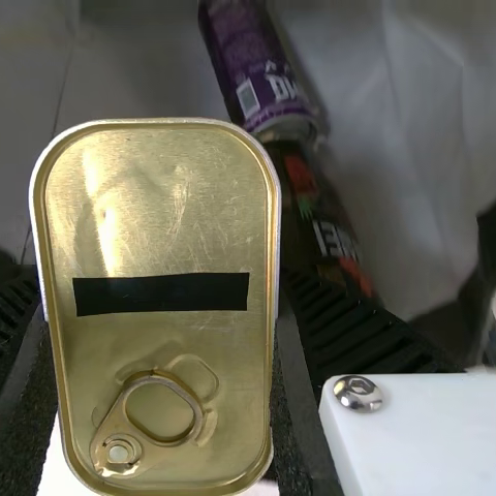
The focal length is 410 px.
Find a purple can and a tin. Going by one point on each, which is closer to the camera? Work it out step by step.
Purple can: pixel (257, 62), depth ≈ 28.3 cm
Tin: pixel (161, 238), depth ≈ 9.1 cm
Compare the depths: 9.1 < 28.3
Closer: tin
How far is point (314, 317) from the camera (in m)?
0.091
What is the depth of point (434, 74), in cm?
31.0
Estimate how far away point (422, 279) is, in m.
0.256
